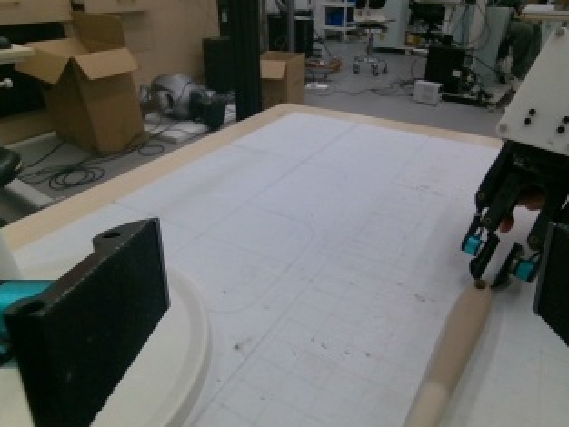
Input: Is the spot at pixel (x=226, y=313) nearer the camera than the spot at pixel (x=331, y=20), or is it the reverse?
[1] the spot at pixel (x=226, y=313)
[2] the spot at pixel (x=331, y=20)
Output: 1
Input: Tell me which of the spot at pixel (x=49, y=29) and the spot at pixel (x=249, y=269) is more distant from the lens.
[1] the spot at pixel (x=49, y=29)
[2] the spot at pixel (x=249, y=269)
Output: 1
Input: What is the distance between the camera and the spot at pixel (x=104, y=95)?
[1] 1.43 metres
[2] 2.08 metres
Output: 2
